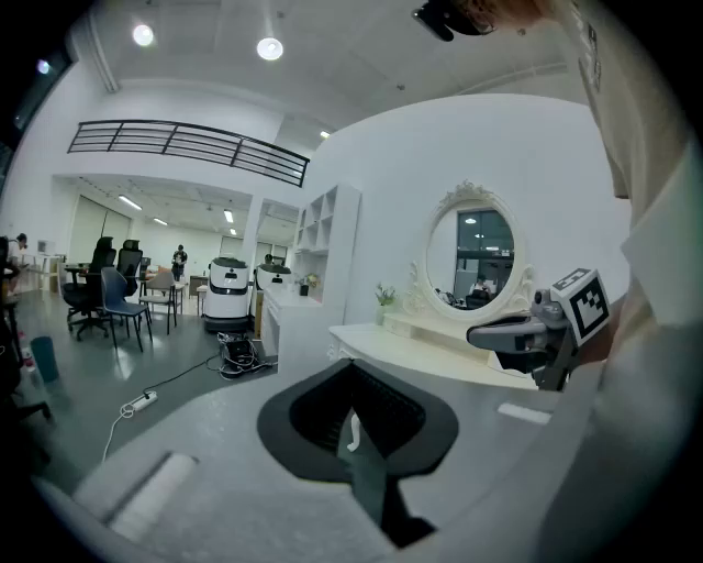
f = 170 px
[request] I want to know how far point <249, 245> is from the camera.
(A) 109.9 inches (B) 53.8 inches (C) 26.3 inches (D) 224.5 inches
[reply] A
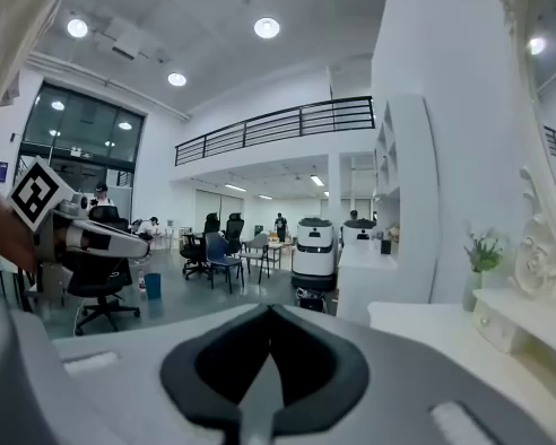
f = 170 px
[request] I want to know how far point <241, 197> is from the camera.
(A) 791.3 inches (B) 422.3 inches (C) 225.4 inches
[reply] C
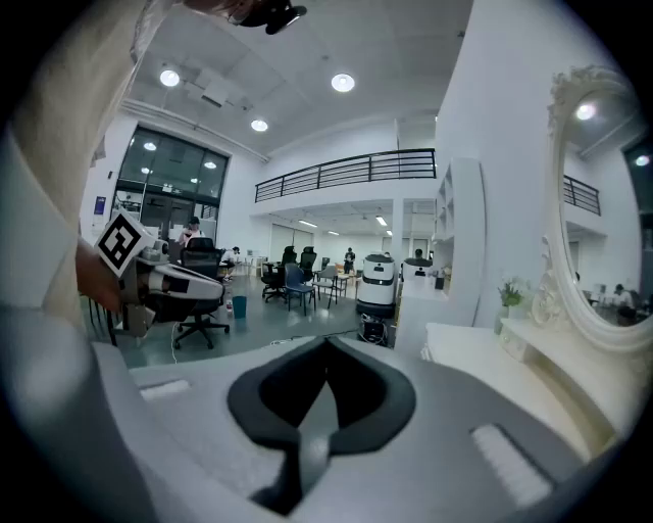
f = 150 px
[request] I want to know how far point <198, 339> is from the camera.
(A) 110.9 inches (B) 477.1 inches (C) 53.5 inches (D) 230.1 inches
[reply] C
